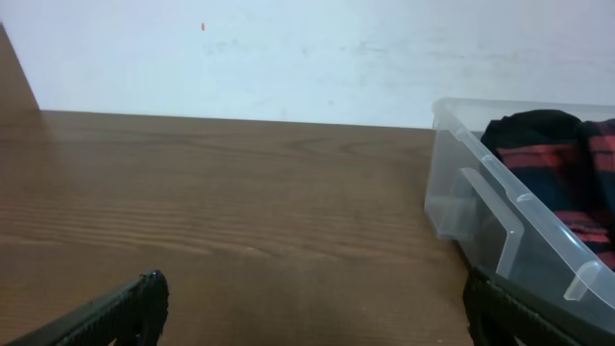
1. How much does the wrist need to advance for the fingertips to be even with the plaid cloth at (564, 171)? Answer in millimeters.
155 millimeters
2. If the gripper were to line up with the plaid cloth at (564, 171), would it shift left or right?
right
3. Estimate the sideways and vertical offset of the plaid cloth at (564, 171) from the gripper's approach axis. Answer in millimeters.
205 millimeters right, 35 millimeters down
